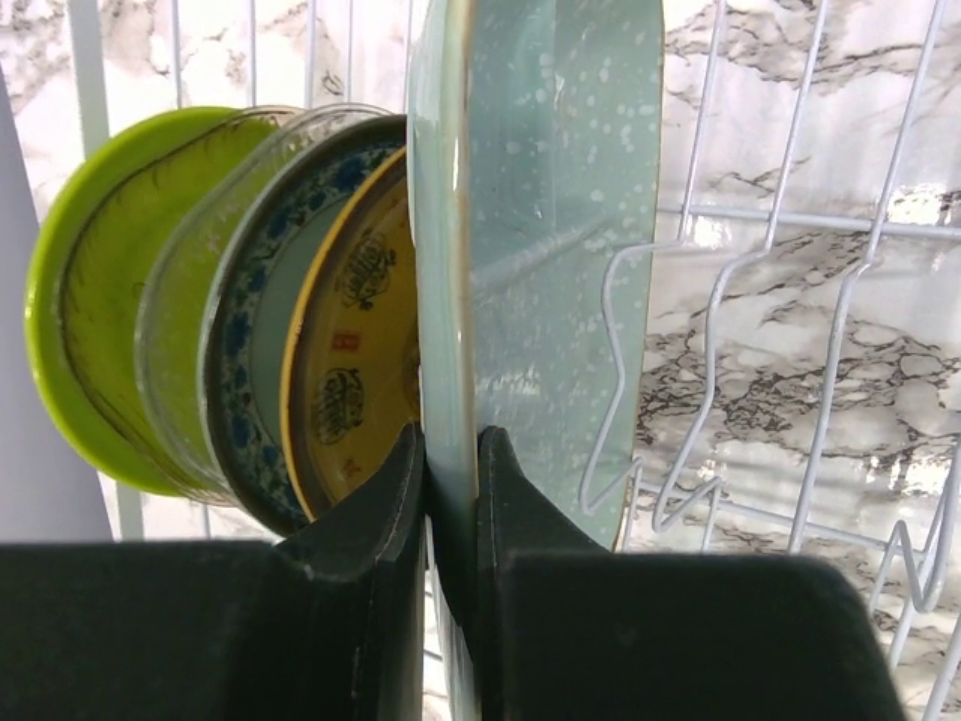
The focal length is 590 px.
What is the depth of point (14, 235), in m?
0.404
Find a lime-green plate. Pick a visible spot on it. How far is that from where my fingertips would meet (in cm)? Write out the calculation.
Where the fingertips would meet: at (459, 442), depth ≈ 14.9 cm
Lime-green plate: at (111, 218), depth ≈ 17.5 cm
Forward = object depth − fingertip depth = 17.5 − 14.9 = 2.6 cm
Right of the fingertips ≈ -10.5 cm
Down from the fingertips ≈ -6.3 cm
Total distance = √(forward² + right² + down²) = √(2.6² + (-10.5)² + (-6.3)²) = 12.5 cm
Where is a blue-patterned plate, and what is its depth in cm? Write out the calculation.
Position in the image: (281, 232)
Edges: (236, 494), (326, 142)
Apparent size = √((326 − 236)² + (494 − 142)²) = 363 px
Real size ≈ 9.8 cm
Distance = focal length × real size / apparent size = 590 × 9.8 / 363 = 15.9 cm
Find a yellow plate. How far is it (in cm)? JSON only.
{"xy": [349, 379], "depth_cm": 16.4}
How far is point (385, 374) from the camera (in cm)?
17.4
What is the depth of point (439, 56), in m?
0.099
